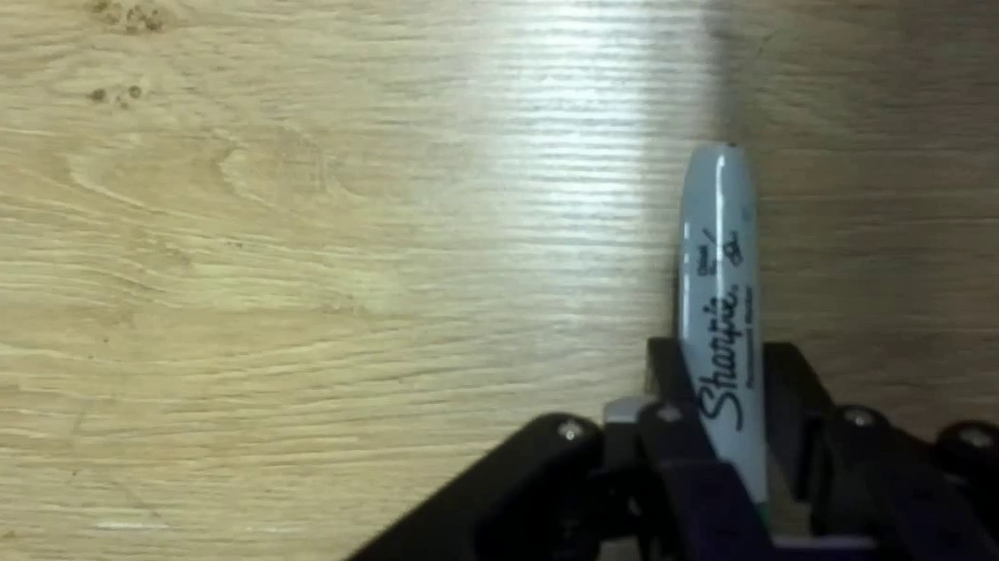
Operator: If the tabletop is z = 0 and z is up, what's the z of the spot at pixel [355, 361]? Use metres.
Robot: 0.000
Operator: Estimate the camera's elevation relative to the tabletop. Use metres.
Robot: 0.211
